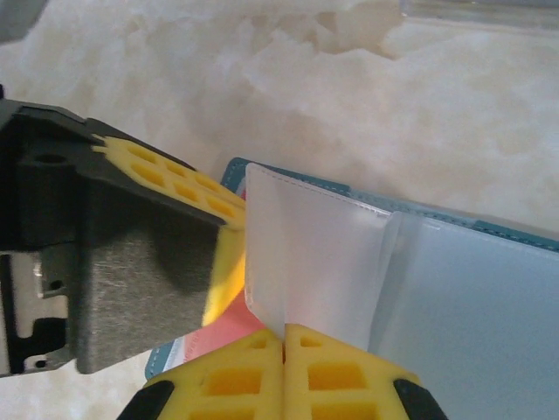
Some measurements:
Q: So is the surface at x=535, y=275 further from the camera than 6cm, would you say? Answer yes or no.
A: yes
Q: From the camera, how far is the surface at x=494, y=180? Round it.
A: about 11cm
Q: Which is closer to the camera if you compare the surface at x=367, y=259 and the surface at x=39, y=87?
A: the surface at x=367, y=259
Q: Measure the surface at x=144, y=215 to the surface at x=367, y=259, straight line. Round it.
A: about 8cm
Q: how far between the surface at x=535, y=275 and the surface at x=436, y=330
Round it.
A: about 3cm
Q: What's the camera depth reading for the surface at x=144, y=215? Round it.
A: about 8cm
Q: Depth estimate for the surface at x=436, y=330, please. Round it.
A: about 11cm
Q: What is the distance between the surface at x=494, y=180 and the surface at x=39, y=87, measured point to point? Round it.
A: about 29cm
